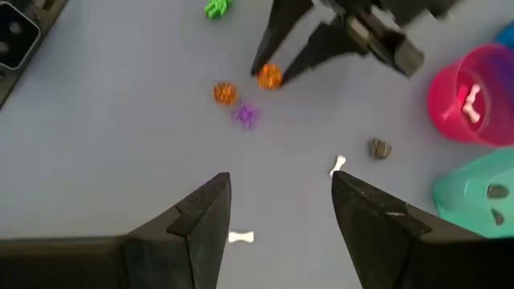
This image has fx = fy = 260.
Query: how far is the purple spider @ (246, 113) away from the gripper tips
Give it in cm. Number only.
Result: 16.6
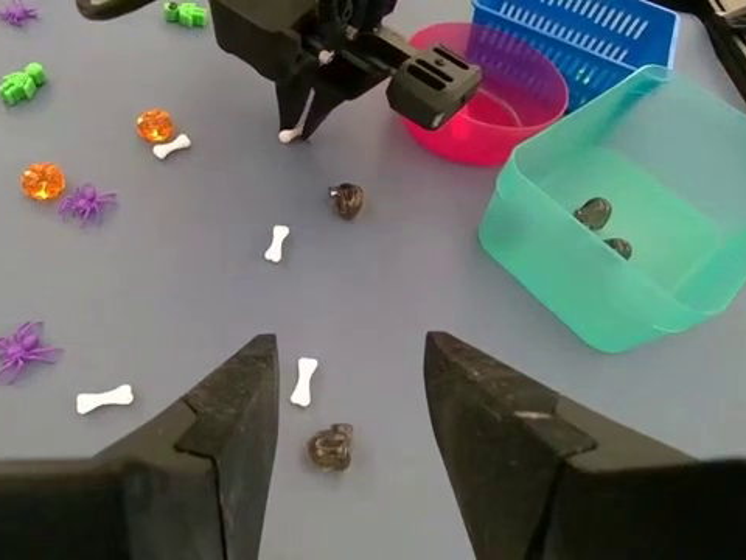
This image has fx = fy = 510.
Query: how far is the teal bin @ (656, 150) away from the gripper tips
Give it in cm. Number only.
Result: 37.9
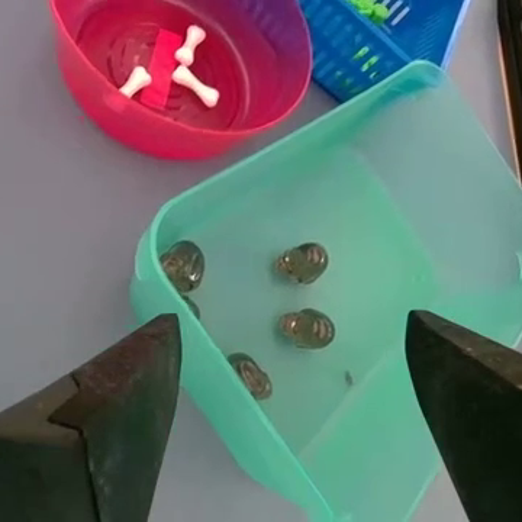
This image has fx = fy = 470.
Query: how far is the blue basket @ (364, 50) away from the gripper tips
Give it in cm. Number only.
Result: 19.2
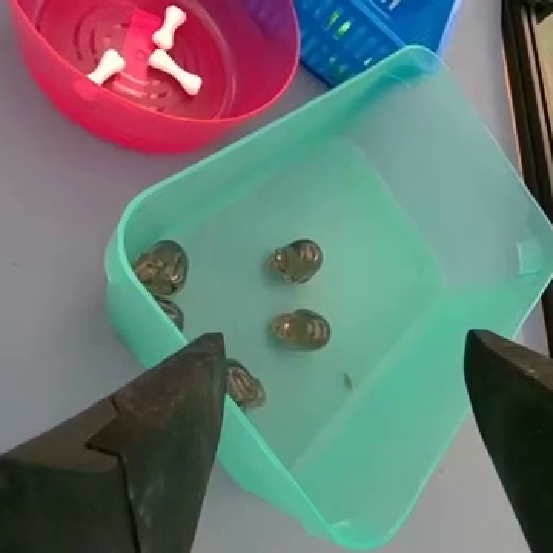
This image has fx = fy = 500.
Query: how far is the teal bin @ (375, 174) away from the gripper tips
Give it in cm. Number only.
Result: 19.4
